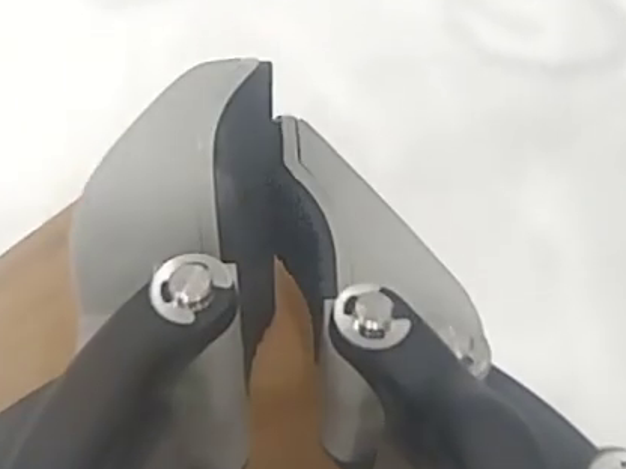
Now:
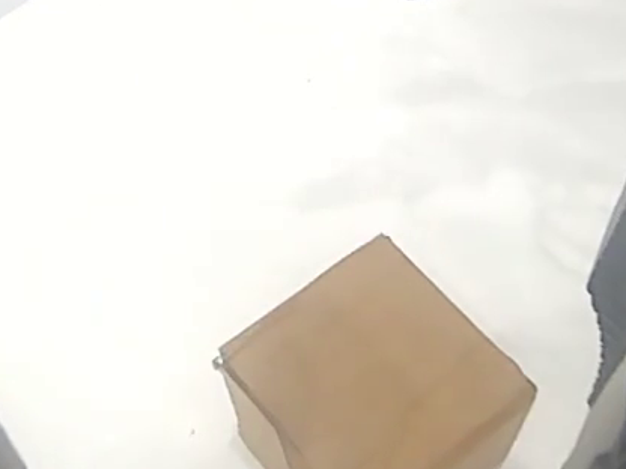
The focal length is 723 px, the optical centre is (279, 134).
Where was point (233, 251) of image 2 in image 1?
[6, 87]
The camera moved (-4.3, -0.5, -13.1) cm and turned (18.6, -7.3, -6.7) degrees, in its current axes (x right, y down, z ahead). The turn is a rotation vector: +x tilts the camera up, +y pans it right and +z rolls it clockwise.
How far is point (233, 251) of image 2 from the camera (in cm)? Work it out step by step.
Match in image 1: (6, 87)
Lens distortion: small
Corrected for the turn = (6, 87) rotated by (-18.6, 7.3, 6.7) degrees = (95, 297)
Parallax in x = 95 − 233 = -138 px
Pixels from centre = 95 − 279 = -184 px
Depth = (focal length × move right − pixels from centre × move ahead) ÷ parallax = (723 × (-4.3) − (-184) × (-13.1)) ÷ (-138) = (-3108.9 − 2410.4) ÷ (-138) = -5519.3 ÷ (-138) = 40.0 cm
